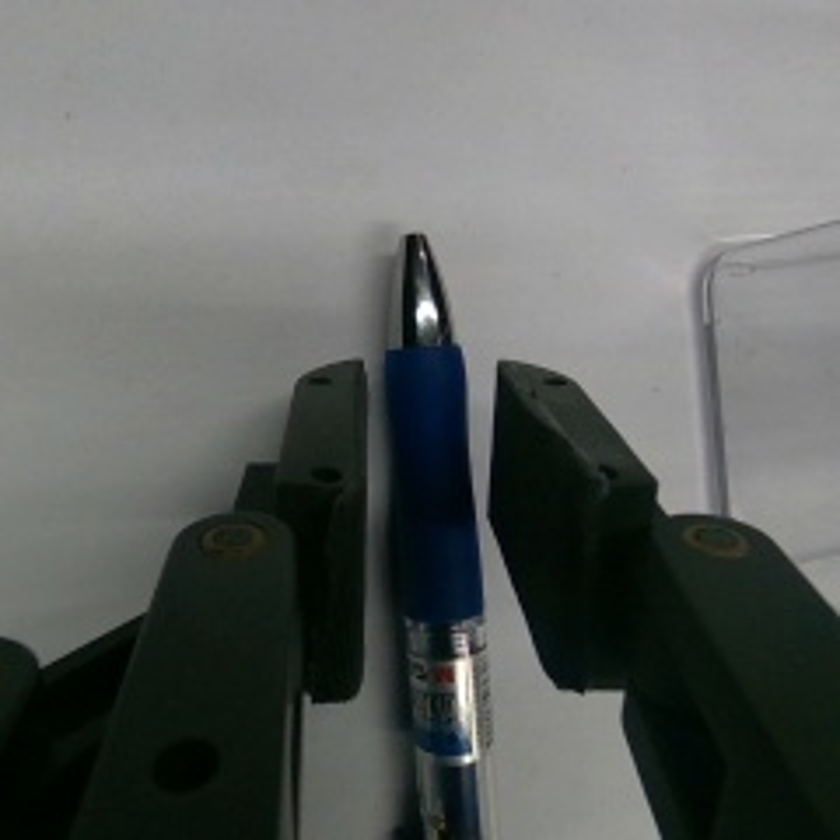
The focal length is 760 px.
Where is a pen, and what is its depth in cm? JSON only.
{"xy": [432, 502], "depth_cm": 10.0}
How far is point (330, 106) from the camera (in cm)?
11.0
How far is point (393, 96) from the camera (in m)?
0.113
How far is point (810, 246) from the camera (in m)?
0.139
